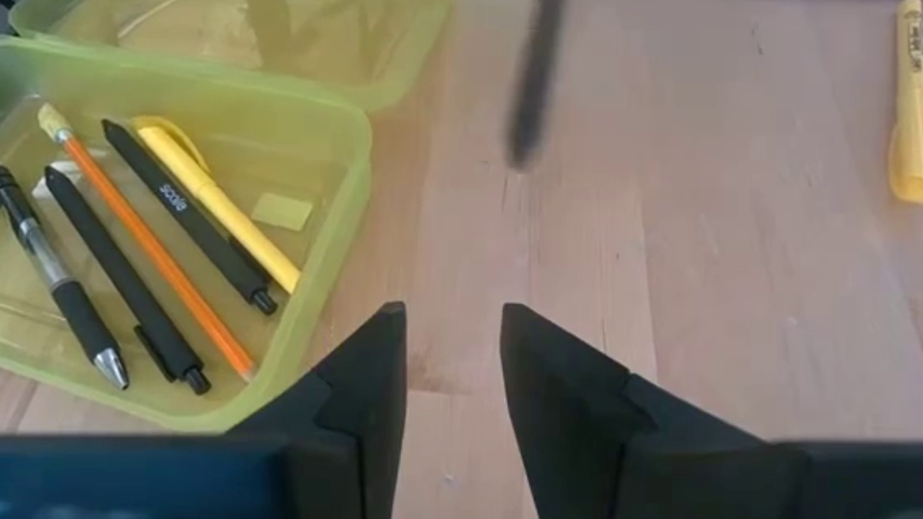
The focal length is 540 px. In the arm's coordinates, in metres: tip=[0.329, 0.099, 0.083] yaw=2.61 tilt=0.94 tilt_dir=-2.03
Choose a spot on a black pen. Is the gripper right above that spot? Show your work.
Black pen: at (176, 360)
Going straight down, the gripper lands at: (463, 444)
Error right in the image ≈ -0.105 m
Error up in the image ≈ 0.028 m
Image right, in the arm's axes = (cos(yaw), sin(yaw)) = (cos(2.61), sin(2.61)) = (-0.862, 0.507)
Image up, in the arm's axes = (-sin(yaw), cos(yaw)) = (-0.507, -0.862)
Move = error right * image right + error up * image up = -0.105 * (-0.862, 0.507) + 0.028 * (-0.507, -0.862) = (0.076, -0.077) m
Goal = tip + move = (0.329, 0.099) + (0.076, -0.077) = (0.405, 0.022) m
Length of the move = sqrt(0.076^2 + (-0.077)^2) = 0.108 m
Lined up (within 0.02 m)? 0.108 >= 0.02, so no
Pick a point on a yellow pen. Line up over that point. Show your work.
Yellow pen: at (155, 137)
Going straight down, the gripper lands at: (463, 444)
Error right in the image ≈ -0.137 m
Error up in the image ≈ 0.134 m
Image right, in the arm's axes = (cos(yaw), sin(yaw)) = (cos(2.61), sin(2.61)) = (-0.862, 0.507)
Image up, in the arm's axes = (-sin(yaw), cos(yaw)) = (-0.507, -0.862)
Move = error right * image right + error up * image up = -0.137 * (-0.862, 0.507) + 0.134 * (-0.507, -0.862) = (0.050, -0.185) m
Goal = tip + move = (0.329, 0.099) + (0.050, -0.185) = (0.379, -0.086) m
Length of the move = sqrt(0.050^2 + (-0.185)^2) = 0.192 m
Already lined up (within 0.02 m)? 0.192 >= 0.02, so no
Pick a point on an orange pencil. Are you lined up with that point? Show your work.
Orange pencil: at (53, 122)
Going straight down, the gripper lands at: (463, 444)
Error right in the image ≈ -0.193 m
Error up in the image ≈ 0.149 m
Image right, in the arm's axes = (cos(yaw), sin(yaw)) = (cos(2.61), sin(2.61)) = (-0.862, 0.507)
Image up, in the arm's axes = (-sin(yaw), cos(yaw)) = (-0.507, -0.862)
Move = error right * image right + error up * image up = -0.193 * (-0.862, 0.507) + 0.149 * (-0.507, -0.862) = (0.091, -0.226) m
Goal = tip + move = (0.329, 0.099) + (0.091, -0.226) = (0.420, -0.127) m
Length of the move = sqrt(0.091^2 + (-0.226)^2) = 0.244 m
Lined up (within 0.02 m)? 0.244 >= 0.02, so no
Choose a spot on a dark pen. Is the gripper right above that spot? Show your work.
Dark pen: at (2, 194)
Going straight down, the gripper lands at: (463, 444)
Error right in the image ≈ -0.202 m
Error up in the image ≈ 0.105 m
Image right, in the arm's axes = (cos(yaw), sin(yaw)) = (cos(2.61), sin(2.61)) = (-0.862, 0.507)
Image up, in the arm's axes = (-sin(yaw), cos(yaw)) = (-0.507, -0.862)
Move = error right * image right + error up * image up = -0.202 * (-0.862, 0.507) + 0.105 * (-0.507, -0.862) = (0.121, -0.193) m
Goal = tip + move = (0.329, 0.099) + (0.121, -0.193) = (0.450, -0.094) m
Length of the move = sqrt(0.121^2 + (-0.193)^2) = 0.228 m
Lined up (within 0.02 m)? 0.228 >= 0.02, so no
